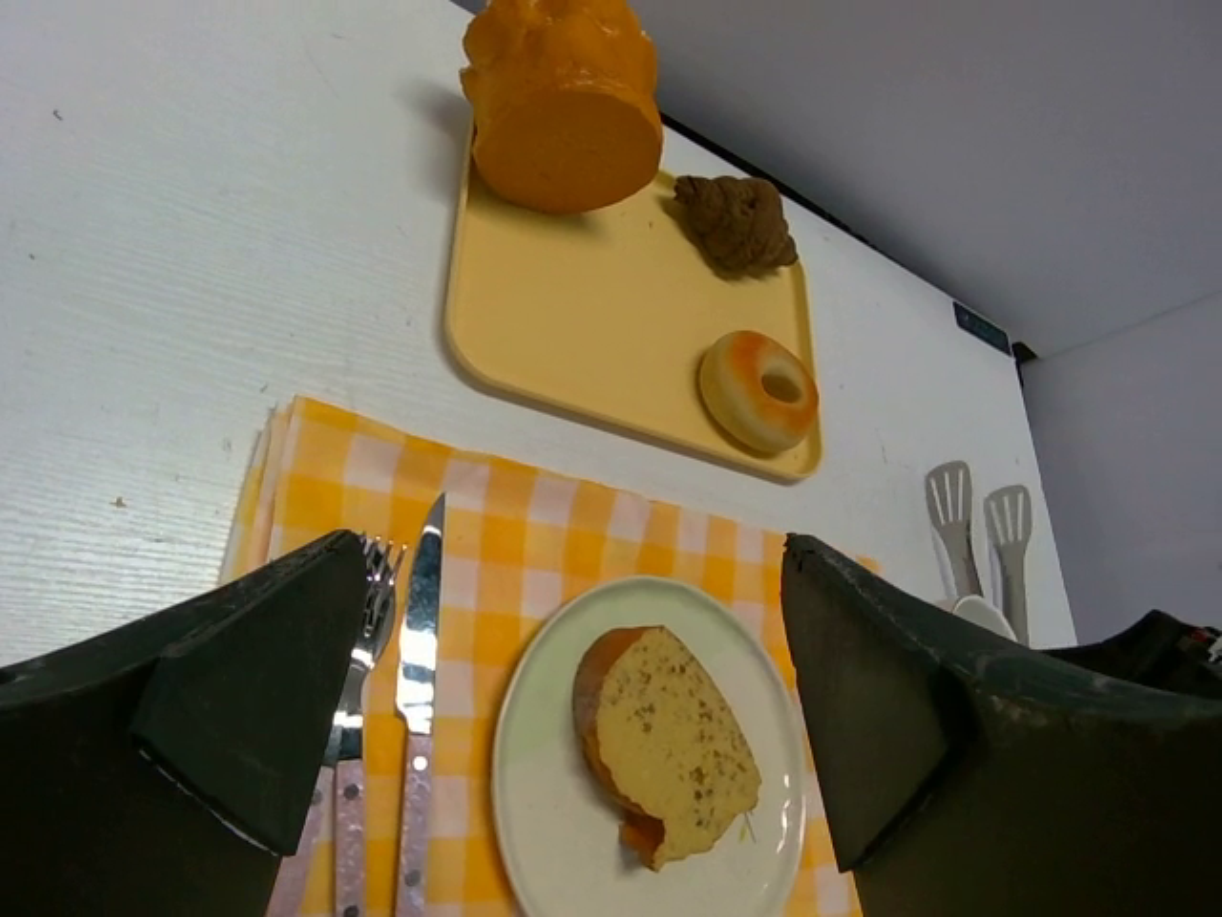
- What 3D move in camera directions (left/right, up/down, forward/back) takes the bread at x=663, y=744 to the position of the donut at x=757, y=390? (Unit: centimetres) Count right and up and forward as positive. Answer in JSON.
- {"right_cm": 7.4, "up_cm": 19.2, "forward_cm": 12.4}
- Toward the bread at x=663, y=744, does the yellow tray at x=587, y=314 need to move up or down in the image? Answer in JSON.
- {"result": "down"}
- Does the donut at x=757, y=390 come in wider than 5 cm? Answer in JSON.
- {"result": true}
